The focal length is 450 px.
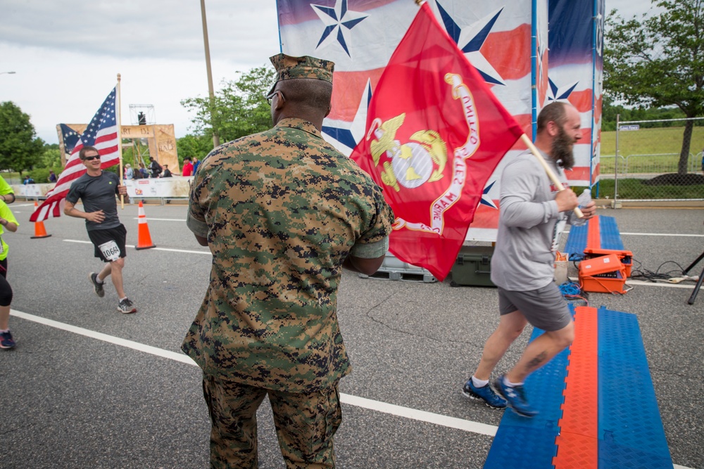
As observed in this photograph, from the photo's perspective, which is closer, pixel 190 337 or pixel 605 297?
pixel 190 337

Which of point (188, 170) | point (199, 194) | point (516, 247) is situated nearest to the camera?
point (199, 194)

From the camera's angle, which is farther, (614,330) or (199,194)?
(614,330)

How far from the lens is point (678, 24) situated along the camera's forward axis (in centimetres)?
1302

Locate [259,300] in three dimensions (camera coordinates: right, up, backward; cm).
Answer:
(-34, -24, -164)

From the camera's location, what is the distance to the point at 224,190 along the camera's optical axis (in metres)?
1.63

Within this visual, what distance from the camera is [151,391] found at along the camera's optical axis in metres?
3.69

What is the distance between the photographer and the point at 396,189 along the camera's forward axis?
342cm

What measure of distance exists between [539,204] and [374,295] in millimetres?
3457

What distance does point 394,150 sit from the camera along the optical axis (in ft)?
11.2

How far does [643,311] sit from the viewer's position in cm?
479

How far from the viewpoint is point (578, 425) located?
9.66ft

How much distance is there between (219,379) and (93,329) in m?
4.28

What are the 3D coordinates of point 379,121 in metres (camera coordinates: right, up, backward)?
(0.21, 0.87, -3.45)

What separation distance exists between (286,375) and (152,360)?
317 centimetres

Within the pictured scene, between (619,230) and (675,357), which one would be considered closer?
(675,357)

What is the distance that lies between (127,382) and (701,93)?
1615cm

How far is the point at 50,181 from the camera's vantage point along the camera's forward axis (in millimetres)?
30812

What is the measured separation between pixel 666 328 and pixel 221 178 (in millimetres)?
4591

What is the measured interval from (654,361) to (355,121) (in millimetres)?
4361

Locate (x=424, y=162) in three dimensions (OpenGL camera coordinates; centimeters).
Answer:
(54, 54, -332)

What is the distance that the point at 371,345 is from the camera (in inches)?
170

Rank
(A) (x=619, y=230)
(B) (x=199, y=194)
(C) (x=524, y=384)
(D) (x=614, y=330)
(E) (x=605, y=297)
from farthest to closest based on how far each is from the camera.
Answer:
(A) (x=619, y=230) → (E) (x=605, y=297) → (D) (x=614, y=330) → (C) (x=524, y=384) → (B) (x=199, y=194)
